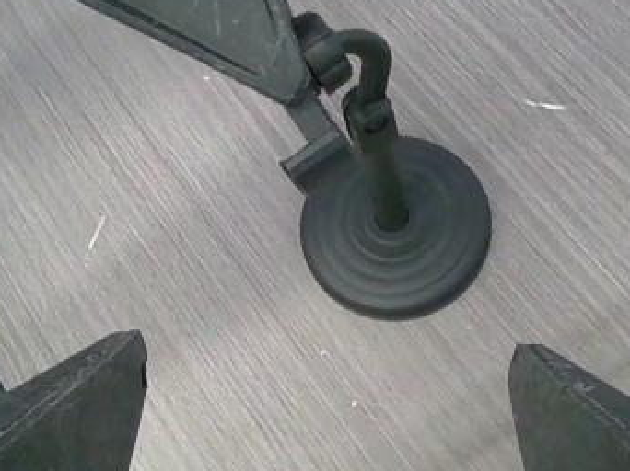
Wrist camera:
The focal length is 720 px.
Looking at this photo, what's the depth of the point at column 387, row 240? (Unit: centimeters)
41.5 cm
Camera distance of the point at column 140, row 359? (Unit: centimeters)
15.0 cm
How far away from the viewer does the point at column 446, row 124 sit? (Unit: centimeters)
44.7 cm
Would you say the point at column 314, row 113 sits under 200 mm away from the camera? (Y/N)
N
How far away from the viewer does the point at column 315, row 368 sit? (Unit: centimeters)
41.3 cm
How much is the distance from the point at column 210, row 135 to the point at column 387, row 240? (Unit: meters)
0.142 m
